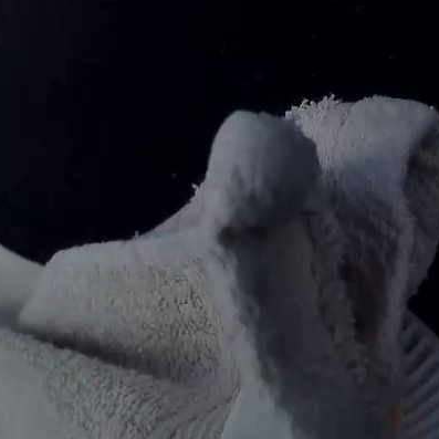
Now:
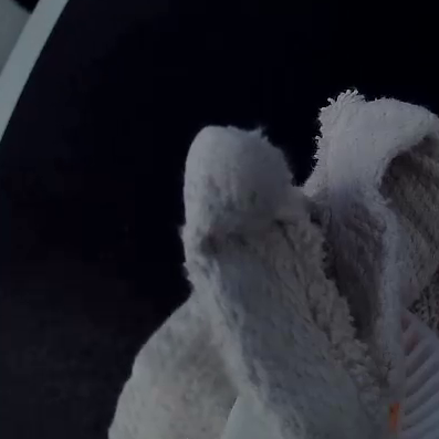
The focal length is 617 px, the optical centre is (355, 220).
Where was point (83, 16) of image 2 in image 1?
out of view
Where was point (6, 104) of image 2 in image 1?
out of view
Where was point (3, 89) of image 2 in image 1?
out of view
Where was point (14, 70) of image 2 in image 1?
out of view
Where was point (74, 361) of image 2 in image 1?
out of view
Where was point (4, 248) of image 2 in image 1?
out of view
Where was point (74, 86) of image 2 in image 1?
out of view
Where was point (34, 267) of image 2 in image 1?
out of view
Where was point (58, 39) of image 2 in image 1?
out of view
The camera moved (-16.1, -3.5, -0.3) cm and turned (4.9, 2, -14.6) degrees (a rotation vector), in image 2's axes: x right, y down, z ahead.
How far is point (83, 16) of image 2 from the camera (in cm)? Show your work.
Same point in image 1: out of view, so can't triangulate
Depth by eye ≈ 52.7 cm
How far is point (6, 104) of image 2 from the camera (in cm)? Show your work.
Same point in image 1: out of view, so can't triangulate
Depth by eye ≈ 62.1 cm
